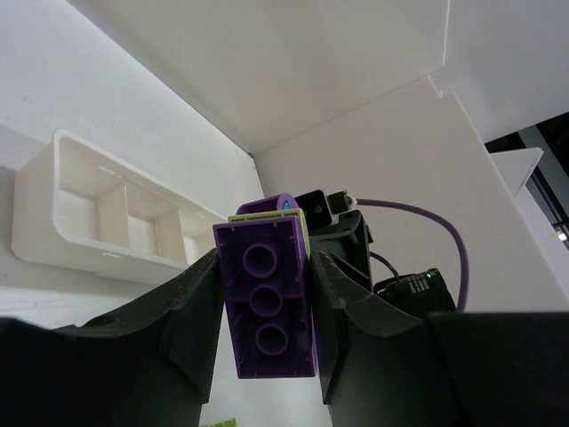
From this photo, how wide is the purple brick at [261, 253]?
about 3.0 centimetres
What size is the purple brick at [261, 253] along its longest edge?
about 6.2 centimetres
Range to the purple brick at [261, 253]?
about 13.4 centimetres
